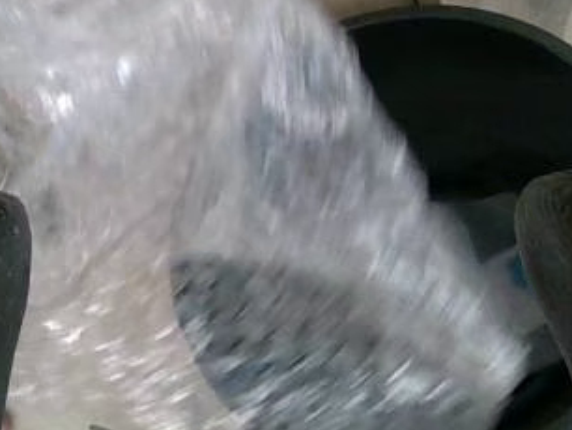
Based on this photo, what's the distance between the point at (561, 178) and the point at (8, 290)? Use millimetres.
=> ~69mm.
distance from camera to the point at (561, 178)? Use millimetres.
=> ~97mm.
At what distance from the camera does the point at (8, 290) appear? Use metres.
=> ~0.089m.
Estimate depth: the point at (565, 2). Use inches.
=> ~29.7in.
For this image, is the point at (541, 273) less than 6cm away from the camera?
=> No.
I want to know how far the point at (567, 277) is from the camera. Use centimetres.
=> ~9.1cm.
